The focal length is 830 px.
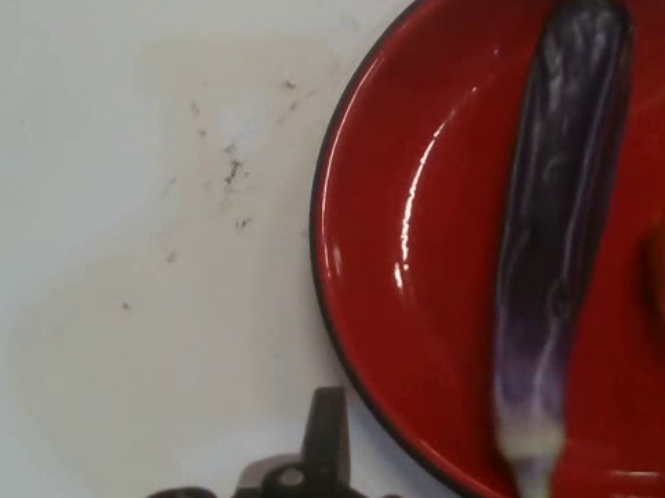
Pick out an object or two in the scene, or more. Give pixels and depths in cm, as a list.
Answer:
- red plate (401, 208): 35.0 cm
- long purple eggplant (559, 222): 29.9 cm

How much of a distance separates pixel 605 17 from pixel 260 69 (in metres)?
0.160

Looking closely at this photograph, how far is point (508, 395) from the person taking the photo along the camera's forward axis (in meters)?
0.284

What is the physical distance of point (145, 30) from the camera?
1.382 ft

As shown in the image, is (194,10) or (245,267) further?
(194,10)

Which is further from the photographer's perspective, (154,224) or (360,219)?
(154,224)

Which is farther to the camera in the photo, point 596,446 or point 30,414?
point 30,414

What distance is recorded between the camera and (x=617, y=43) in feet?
1.032

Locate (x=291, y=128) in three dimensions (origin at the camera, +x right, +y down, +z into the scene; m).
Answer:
(-0.019, -0.055, 0.384)

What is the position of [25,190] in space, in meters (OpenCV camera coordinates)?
(-0.147, -0.028, 0.413)

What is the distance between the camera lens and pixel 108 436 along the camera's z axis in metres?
0.364

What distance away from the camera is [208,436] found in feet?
1.151

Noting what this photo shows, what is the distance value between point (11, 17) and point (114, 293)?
169mm

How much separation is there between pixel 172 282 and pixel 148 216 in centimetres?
3.6

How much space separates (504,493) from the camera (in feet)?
0.933

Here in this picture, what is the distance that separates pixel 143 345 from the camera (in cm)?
37.2

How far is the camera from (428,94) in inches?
14.08

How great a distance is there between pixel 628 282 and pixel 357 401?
11.7 cm
